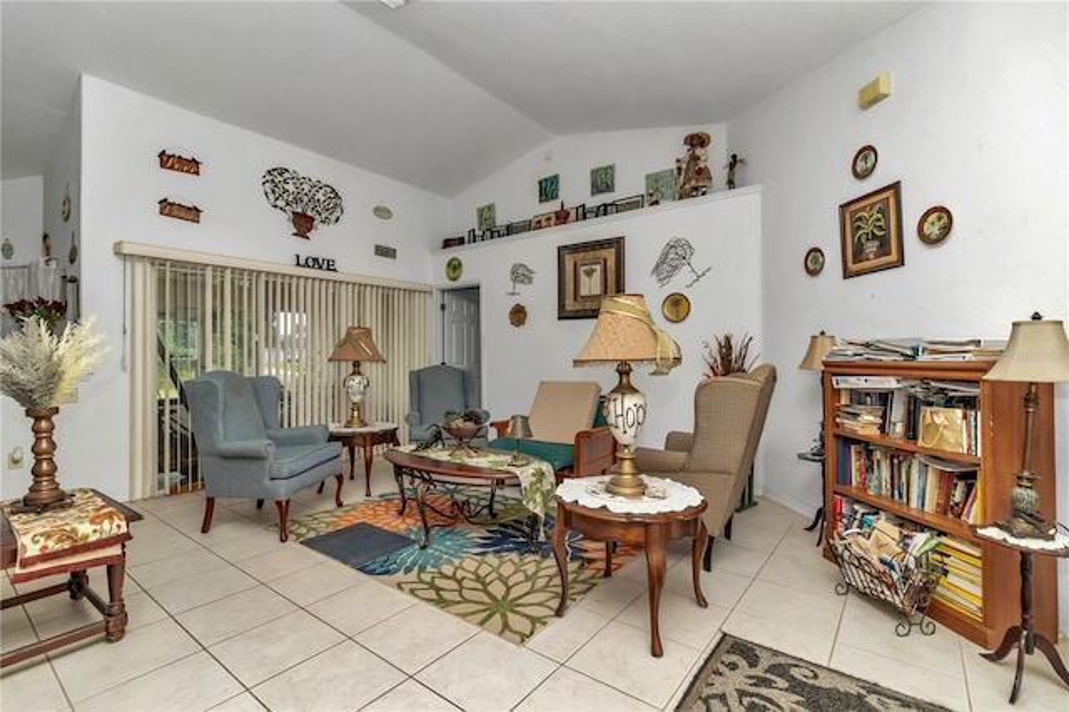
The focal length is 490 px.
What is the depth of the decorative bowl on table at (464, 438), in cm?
329.5
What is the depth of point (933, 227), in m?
2.65
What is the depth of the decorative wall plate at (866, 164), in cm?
310.5
